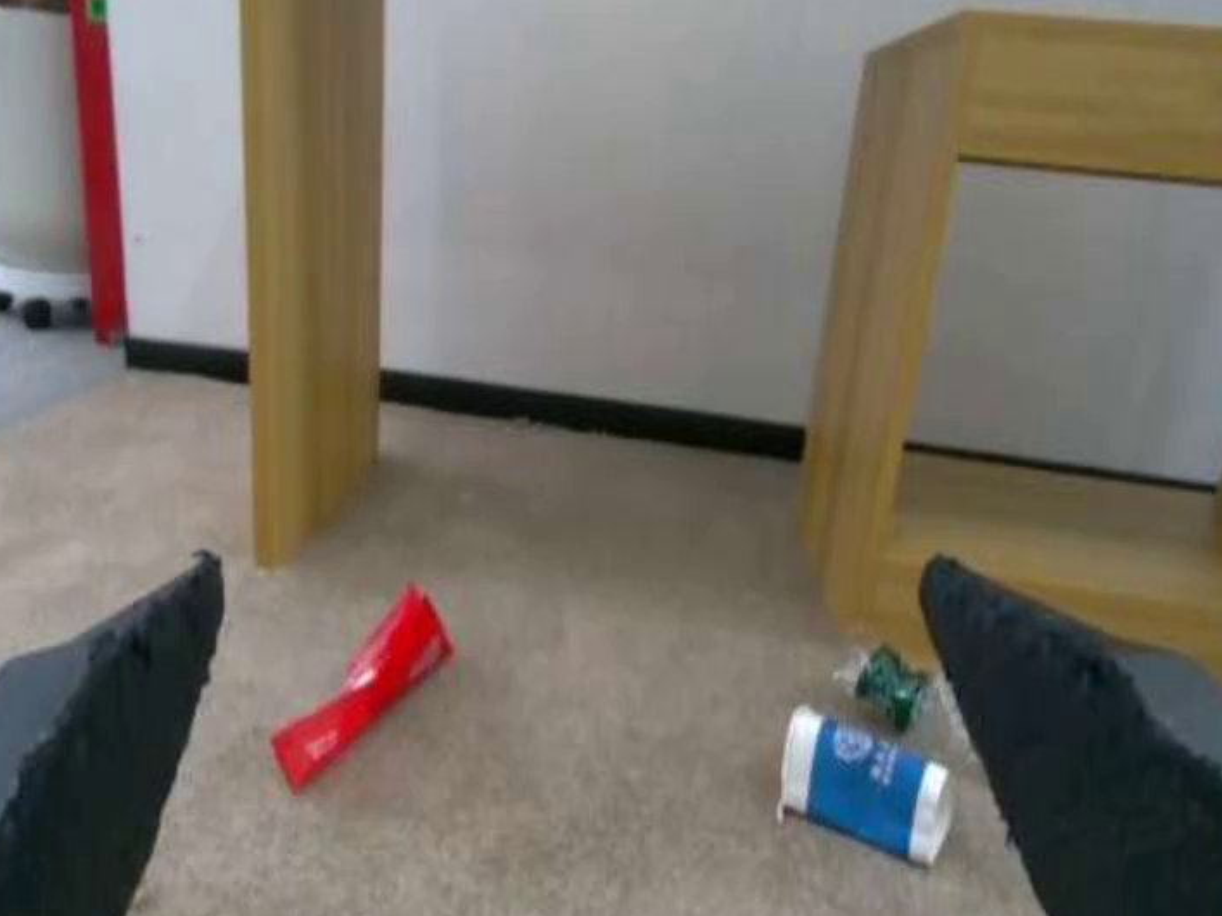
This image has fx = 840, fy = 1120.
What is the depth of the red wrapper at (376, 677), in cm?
75.0
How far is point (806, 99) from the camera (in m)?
1.320
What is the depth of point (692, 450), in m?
1.468
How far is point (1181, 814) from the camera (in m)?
0.080
